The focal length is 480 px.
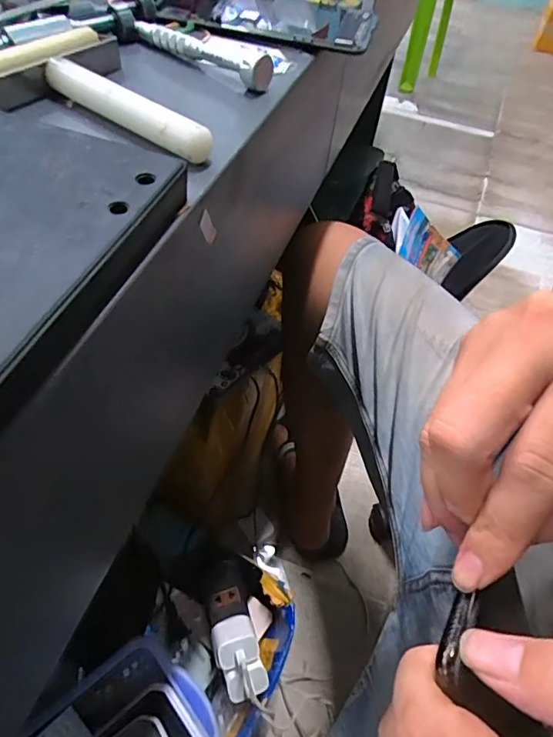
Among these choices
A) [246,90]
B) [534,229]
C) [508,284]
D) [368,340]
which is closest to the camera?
[246,90]

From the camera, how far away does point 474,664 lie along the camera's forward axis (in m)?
0.16

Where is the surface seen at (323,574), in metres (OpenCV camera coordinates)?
(0.077, 0.340, 0.793)

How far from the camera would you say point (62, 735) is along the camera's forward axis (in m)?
0.45

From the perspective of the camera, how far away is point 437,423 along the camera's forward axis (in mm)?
173

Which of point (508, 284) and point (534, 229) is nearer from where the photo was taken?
point (508, 284)

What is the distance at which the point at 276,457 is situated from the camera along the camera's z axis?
2.935ft

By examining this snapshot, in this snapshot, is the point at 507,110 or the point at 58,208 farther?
the point at 507,110

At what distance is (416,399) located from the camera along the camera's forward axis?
43.8cm

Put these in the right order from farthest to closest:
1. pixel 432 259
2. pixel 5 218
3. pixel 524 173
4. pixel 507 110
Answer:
pixel 507 110 → pixel 524 173 → pixel 432 259 → pixel 5 218

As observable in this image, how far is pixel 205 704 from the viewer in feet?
1.52

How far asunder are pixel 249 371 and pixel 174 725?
1.268 feet

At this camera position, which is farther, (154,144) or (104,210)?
(154,144)

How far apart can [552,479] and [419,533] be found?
25.2 centimetres

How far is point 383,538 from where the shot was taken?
84.0 cm

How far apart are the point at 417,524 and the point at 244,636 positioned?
25.6cm

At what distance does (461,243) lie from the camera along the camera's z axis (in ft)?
3.41

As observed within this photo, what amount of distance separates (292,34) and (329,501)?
632 mm

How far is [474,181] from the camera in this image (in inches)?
63.47

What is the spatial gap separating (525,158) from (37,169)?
6.179ft

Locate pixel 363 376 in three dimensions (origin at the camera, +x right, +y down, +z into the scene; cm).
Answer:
(8.7, 0.8, 48.0)

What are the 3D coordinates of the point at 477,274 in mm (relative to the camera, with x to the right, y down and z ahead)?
(379, -178, 909)

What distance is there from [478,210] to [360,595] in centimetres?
122.9
